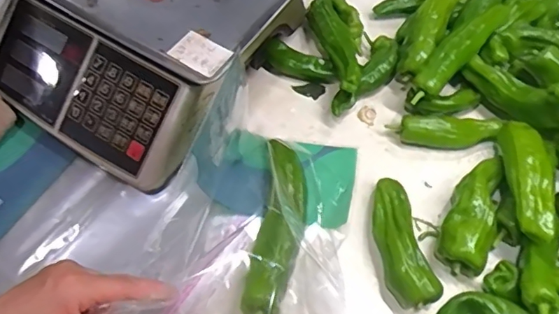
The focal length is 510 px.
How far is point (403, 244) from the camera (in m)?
0.477
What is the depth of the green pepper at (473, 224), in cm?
50.5
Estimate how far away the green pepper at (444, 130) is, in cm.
56.9
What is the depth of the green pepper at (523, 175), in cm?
49.2
